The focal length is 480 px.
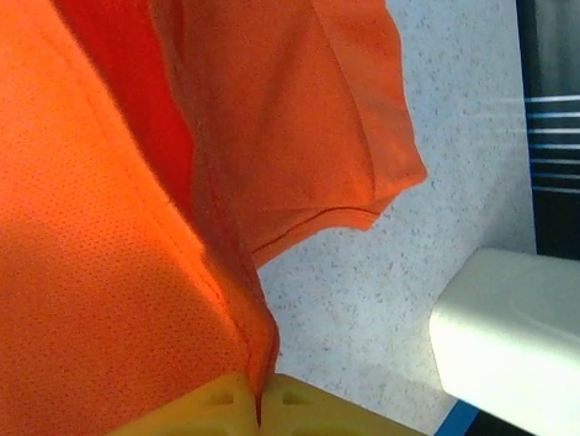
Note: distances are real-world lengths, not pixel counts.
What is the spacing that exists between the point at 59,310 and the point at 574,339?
14.05 inches

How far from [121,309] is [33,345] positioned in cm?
2.8

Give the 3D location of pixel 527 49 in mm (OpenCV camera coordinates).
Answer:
(241, -171, 508)

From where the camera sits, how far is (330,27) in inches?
10.88

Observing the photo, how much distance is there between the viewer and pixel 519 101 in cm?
50.1

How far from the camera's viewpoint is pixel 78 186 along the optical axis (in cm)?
14.3

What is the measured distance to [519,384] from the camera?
1.309ft

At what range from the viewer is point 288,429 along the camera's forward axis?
6.9cm

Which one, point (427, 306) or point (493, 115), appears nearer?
point (427, 306)

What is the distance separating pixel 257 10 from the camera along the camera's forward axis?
246 millimetres

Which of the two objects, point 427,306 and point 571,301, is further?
point 427,306

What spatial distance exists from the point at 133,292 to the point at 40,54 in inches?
3.07

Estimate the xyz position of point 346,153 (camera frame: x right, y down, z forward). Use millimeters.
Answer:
(33, -38, 288)

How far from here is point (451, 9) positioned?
38.8 centimetres

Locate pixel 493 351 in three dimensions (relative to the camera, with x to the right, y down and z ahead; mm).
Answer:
(164, 108, 401)

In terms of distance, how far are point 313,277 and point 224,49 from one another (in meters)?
0.155

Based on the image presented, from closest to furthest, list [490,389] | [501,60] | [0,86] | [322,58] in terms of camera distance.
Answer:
[0,86] < [322,58] < [490,389] < [501,60]

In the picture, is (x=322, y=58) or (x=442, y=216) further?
(x=442, y=216)

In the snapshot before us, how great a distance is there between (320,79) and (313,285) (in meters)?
0.131

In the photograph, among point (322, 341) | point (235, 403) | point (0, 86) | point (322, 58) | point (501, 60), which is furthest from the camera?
point (501, 60)

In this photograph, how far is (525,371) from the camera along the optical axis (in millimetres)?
387

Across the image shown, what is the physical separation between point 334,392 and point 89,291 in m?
0.255

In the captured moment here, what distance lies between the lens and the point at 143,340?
13.8 cm
